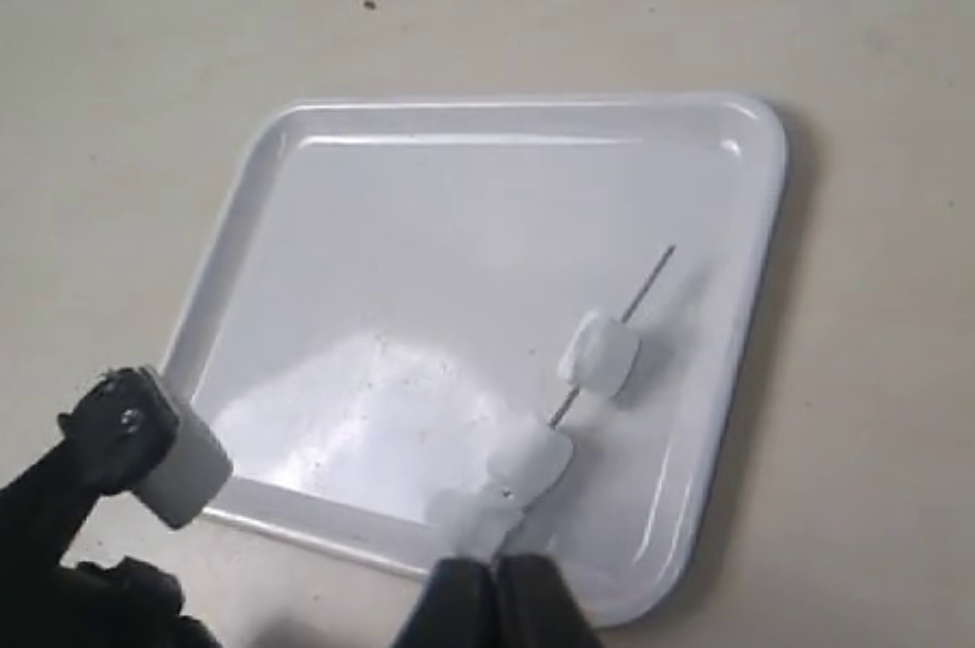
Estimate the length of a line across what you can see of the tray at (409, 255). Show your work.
Physical size ≈ 19.1 cm
Edges: (398, 572), (523, 100)
Apparent size = √((523 − 398)² + (572 − 100)²) = 488 px
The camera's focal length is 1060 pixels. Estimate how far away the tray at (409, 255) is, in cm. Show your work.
Distance = focal length × physical size / apparent size = 1060 × 19.1 / 488 = 41.5 cm
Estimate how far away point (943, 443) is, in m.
0.308
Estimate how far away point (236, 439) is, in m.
0.443
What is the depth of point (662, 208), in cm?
38.3
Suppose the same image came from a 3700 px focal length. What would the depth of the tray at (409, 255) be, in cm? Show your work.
Distance = focal length × physical size / apparent size = 3700 × 19.1 / 488 = 144.8 cm
